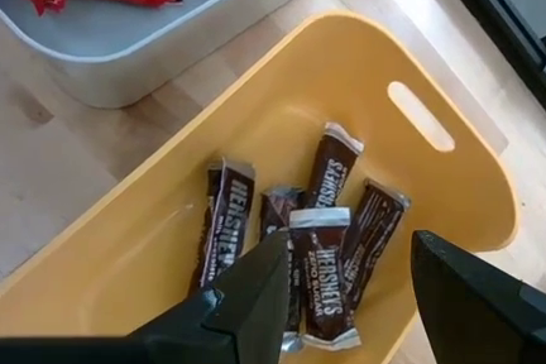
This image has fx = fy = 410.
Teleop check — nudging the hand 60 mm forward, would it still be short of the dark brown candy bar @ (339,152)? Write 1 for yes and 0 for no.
1
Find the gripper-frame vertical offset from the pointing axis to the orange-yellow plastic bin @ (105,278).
Down by 57 mm
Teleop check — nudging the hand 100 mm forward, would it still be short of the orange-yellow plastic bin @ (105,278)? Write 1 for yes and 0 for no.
0
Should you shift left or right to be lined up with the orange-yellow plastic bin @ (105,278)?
Left
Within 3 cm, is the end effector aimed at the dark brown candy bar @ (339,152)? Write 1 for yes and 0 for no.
1
